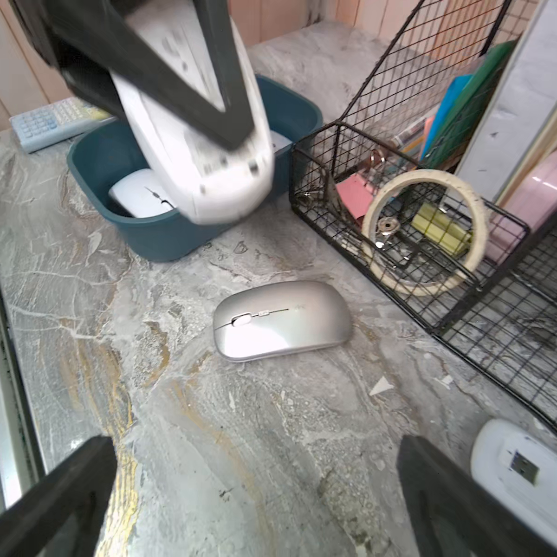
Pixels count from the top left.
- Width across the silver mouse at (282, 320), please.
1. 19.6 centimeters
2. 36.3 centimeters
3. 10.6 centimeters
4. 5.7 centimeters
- 4.
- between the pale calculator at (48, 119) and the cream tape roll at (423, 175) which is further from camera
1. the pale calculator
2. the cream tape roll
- 1.
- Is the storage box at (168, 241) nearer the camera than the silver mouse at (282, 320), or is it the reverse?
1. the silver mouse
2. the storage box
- 1.
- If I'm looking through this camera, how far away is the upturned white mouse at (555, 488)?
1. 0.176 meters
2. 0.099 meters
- 1.
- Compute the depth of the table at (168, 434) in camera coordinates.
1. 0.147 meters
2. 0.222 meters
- 2.
